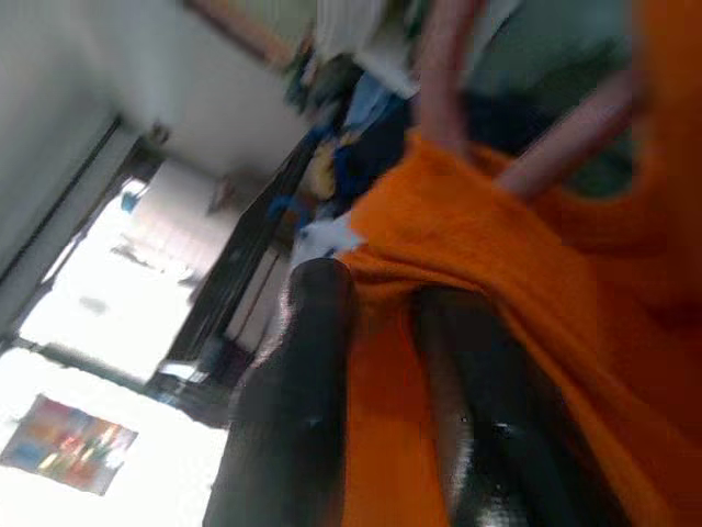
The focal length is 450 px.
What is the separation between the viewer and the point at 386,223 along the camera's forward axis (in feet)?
0.30

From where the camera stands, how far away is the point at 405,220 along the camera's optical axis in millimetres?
88

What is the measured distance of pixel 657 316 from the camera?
0.10m

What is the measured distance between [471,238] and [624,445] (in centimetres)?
4.3

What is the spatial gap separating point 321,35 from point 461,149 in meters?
1.00

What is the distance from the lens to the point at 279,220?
0.80 metres

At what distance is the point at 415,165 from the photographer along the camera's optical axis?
0.09 metres

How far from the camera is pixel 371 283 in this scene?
0.292 feet

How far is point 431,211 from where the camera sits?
8.7cm

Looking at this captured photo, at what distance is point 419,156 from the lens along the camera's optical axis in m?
0.09

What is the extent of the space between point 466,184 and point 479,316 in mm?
29

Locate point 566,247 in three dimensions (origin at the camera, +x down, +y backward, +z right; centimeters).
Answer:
(-0.3, -9.3, 4.4)

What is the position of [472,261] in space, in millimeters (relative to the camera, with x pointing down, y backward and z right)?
(0, -80, 21)

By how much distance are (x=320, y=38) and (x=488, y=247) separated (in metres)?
1.03

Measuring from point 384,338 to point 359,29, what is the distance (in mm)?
987

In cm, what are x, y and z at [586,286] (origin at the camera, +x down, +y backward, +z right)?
(0.5, -9.1, 4.7)

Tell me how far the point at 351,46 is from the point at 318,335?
101.9cm

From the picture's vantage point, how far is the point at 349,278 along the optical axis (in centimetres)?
8.9
